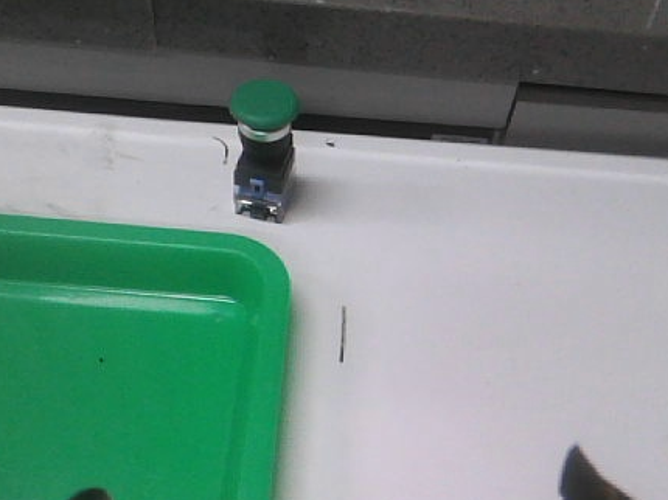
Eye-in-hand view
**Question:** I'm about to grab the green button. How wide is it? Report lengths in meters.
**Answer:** Approximately 0.037 metres

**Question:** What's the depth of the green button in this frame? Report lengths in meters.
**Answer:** Approximately 0.414 metres

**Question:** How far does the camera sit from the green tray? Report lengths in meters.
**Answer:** Approximately 0.391 metres

